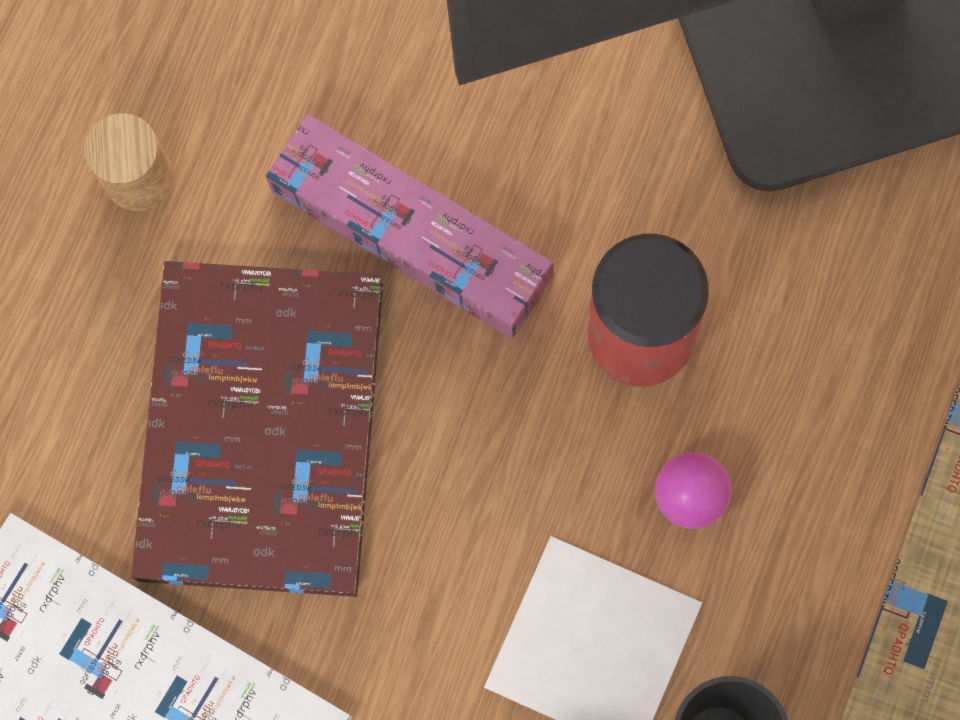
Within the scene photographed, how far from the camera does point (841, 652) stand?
51.08 inches

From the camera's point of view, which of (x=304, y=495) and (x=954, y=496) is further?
(x=954, y=496)

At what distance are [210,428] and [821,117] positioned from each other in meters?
0.426

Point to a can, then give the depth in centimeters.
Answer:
[646, 309], 122.0 centimeters

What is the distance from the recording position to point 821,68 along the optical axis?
4.475 ft

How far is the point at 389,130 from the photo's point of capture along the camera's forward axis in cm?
137.4

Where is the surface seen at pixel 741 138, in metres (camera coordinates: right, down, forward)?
(0.164, -0.139, 1.356)

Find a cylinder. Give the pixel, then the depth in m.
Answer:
(129, 161), 1.311 m

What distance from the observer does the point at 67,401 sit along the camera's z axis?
134.3 centimetres

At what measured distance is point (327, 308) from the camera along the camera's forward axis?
1326 millimetres

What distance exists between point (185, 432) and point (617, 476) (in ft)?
0.866

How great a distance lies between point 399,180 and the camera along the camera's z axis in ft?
4.360

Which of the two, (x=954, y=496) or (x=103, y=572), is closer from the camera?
(x=103, y=572)

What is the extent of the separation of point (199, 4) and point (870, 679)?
91.7cm

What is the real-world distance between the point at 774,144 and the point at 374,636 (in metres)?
0.393

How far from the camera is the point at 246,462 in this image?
1307mm

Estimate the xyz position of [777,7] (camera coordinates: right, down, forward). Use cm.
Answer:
(18.8, -22.3, 137.3)

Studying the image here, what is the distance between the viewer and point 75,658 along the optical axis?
1.286 m

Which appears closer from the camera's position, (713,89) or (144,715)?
(144,715)
